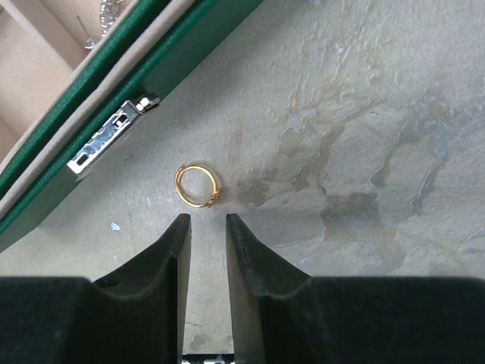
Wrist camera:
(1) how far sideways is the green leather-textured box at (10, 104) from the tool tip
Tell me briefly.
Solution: Maybe 7.2 cm left.
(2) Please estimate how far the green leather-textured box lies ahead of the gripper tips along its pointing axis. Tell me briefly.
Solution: About 1.6 cm, forward only.
